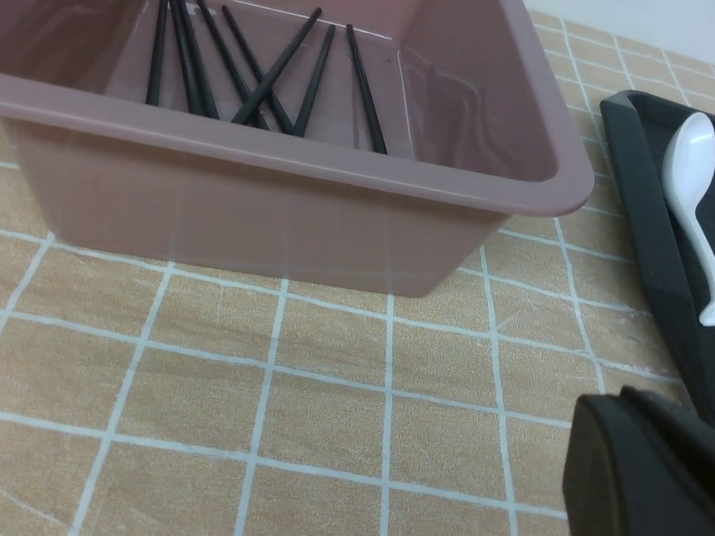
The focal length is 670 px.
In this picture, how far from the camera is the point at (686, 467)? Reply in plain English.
Roughly 9.3 cm from the viewpoint.
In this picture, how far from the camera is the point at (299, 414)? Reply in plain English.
Roughly 24.4 cm from the viewpoint.
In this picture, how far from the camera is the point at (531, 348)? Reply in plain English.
Roughly 30.0 cm from the viewpoint.
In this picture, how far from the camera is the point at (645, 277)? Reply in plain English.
Roughly 31.5 cm from the viewpoint.
